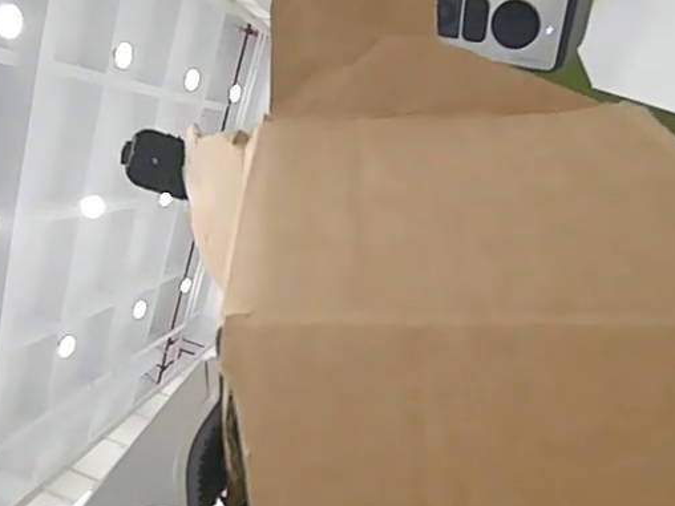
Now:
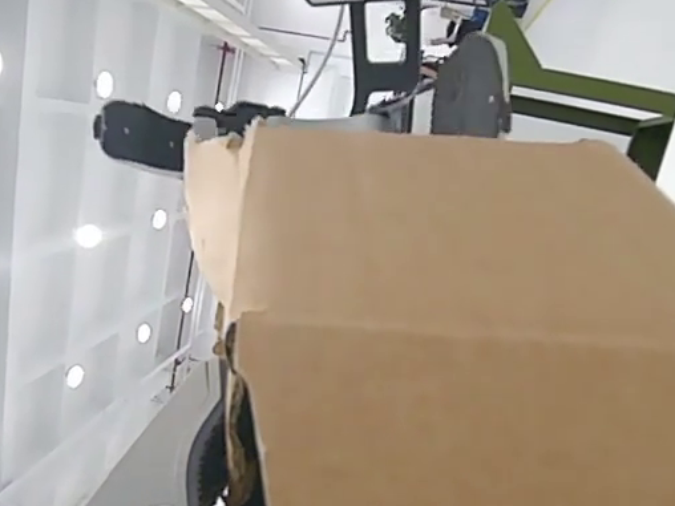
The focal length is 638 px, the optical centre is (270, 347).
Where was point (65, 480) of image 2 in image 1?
[48, 449]
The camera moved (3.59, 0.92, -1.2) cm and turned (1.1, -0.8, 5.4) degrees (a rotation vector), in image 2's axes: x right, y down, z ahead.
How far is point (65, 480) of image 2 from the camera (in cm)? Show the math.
Match in image 1: (48, 449)
Lens distortion: small
With the camera's turn undone = (48, 449) rotated by (-1.1, 0.8, -5.4) degrees = (68, 481)
Shift in x = 68 - 65 = 3 px, too small to triangulate
Depth ≈ 599.0 cm
